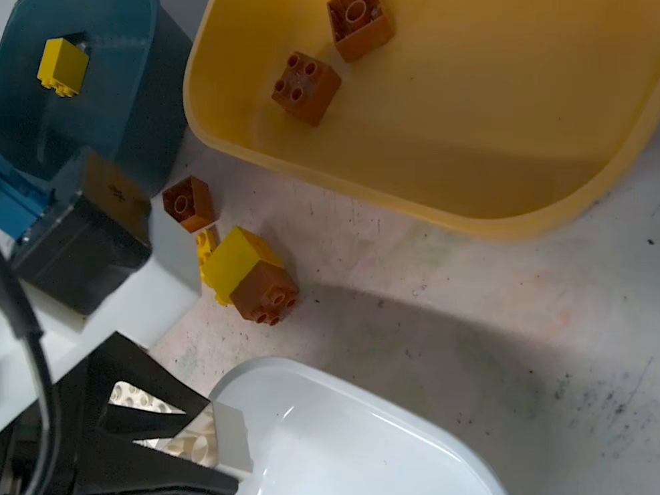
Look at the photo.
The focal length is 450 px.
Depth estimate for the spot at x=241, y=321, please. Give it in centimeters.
31.5 centimeters
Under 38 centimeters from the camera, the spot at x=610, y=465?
yep
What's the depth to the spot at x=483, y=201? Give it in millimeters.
267 millimeters
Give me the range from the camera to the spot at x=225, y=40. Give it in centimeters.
30.9 centimeters
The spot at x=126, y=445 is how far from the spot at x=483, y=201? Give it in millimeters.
213 millimeters
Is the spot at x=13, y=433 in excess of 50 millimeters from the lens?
yep
